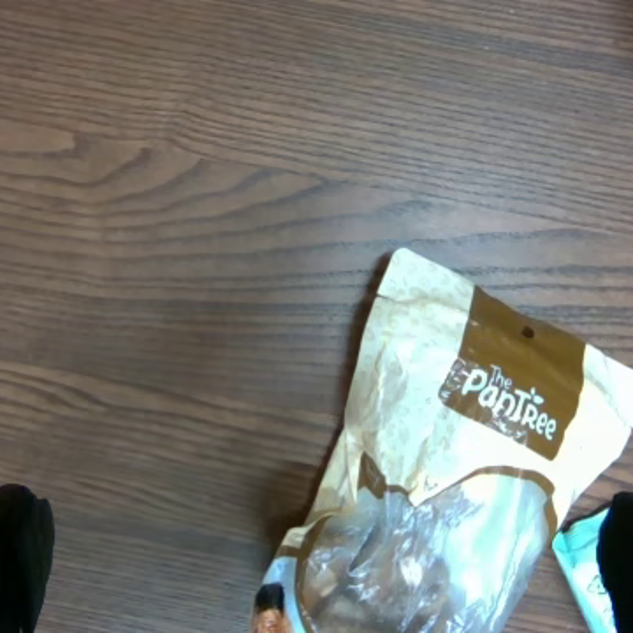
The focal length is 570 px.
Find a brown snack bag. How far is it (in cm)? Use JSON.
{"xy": [494, 410], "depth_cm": 25.9}
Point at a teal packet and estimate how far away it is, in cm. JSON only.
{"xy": [577, 542], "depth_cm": 29.4}
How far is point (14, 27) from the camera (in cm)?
29.5
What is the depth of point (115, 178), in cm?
29.5
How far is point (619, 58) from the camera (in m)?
0.29
